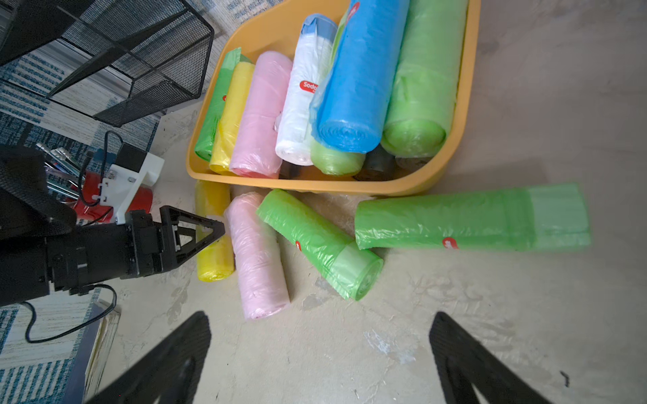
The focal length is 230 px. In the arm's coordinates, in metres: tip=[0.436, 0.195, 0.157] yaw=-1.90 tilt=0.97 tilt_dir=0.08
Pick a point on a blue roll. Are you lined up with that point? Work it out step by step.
Blue roll: at (357, 76)
Where the gripper would land if it went straight down: (398, 315)
Error right in the image ≈ 0.020 m (as if seen from straight overhead; perspective puts the point's pixel left of the landing spot)
Error up in the image ≈ 0.135 m
Image right, in the arm's axes = (cos(yaw), sin(yaw)) = (cos(-1.90), sin(-1.90)) = (-0.323, -0.946)
Image up, in the arm's axes = (-sin(yaw), cos(yaw)) = (0.946, -0.323)
Move = error right × image right + error up × image up = 0.020 × (-0.323, -0.946) + 0.135 × (0.946, -0.323) = (0.121, -0.063) m
Target = tip + move = (0.436, 0.195) + (0.121, -0.063) = (0.557, 0.132) m
Length of the move = √(0.121² + (-0.063)²) = 0.136 m
Lined up (within 0.02 m)? 0.136 ≥ 0.02, so no
